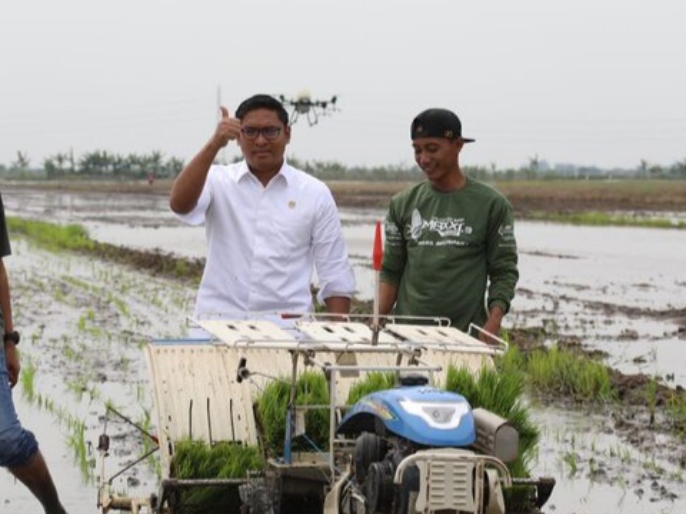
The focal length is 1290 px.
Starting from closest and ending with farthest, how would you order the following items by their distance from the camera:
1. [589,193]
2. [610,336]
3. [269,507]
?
[269,507]
[610,336]
[589,193]

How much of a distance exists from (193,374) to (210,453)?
34 cm

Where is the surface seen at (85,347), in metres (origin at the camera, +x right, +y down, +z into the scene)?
(-2.28, 0.80, 11.39)

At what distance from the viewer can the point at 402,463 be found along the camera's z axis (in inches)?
131

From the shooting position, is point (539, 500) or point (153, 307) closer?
point (539, 500)

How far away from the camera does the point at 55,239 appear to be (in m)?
26.4

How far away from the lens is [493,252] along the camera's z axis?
17.6ft

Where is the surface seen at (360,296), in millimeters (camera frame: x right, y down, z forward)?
(221, 486, 15969)

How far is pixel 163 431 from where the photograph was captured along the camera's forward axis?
4570mm

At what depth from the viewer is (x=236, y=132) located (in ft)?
15.8

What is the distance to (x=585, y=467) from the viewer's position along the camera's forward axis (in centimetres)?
685

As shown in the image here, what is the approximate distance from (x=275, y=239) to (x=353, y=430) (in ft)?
4.18

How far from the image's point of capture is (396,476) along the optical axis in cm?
334

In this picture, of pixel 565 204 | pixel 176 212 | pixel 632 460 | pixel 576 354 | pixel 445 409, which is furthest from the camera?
pixel 565 204

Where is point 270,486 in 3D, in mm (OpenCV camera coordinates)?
(-236, 751, 4219)

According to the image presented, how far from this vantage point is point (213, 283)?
16.9 feet

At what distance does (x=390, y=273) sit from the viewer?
5.64 metres

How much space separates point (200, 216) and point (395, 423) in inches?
72.2

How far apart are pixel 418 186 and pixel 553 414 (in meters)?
3.27

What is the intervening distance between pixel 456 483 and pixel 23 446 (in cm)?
196

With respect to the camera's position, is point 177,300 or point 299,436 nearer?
point 299,436

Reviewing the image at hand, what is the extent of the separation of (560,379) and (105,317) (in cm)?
608
